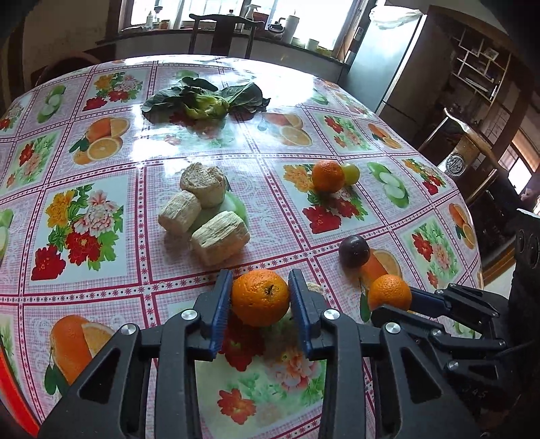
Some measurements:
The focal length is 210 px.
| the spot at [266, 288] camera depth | 105 millimetres |
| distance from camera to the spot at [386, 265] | 176 millimetres |
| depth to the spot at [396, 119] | 1092 millimetres |
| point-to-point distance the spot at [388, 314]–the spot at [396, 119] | 1535 millimetres |
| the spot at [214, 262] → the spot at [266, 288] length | 42 millimetres |
